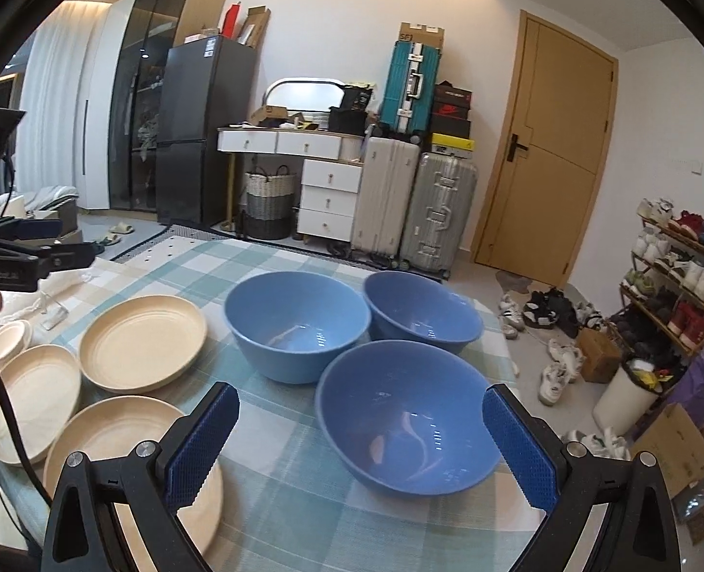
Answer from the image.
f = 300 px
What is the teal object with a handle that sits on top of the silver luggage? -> It is a suitcase.
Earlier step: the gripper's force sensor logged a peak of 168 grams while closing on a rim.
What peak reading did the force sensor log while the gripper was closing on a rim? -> The force sensor logged a peak of 168 grams.
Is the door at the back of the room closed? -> Yes, it is closed.
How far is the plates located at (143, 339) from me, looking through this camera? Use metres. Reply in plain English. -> The depth of the plates located at (143, 339) is 0.37 m.
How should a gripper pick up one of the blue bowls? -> Pinch the rim gently and keep it level.
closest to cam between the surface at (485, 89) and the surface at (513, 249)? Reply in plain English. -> Depth-wise, of the surface at (485, 89) and the surface at (513, 249), the nearer is the surface at (485, 89).
